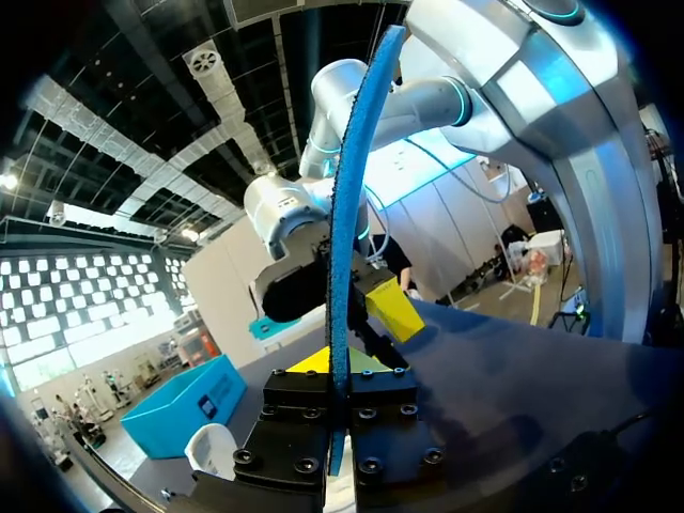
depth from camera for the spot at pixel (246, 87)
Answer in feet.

Roughly 10.2 feet.

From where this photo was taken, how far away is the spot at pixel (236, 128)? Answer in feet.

Roughly 12.4 feet.

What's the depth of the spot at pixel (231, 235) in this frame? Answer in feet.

Roughly 7.5 feet.

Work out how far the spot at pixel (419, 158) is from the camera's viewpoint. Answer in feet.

Roughly 5.4 feet.

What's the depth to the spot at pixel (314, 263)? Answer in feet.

Roughly 0.7 feet.

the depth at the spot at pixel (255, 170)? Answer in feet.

Roughly 18.0 feet.

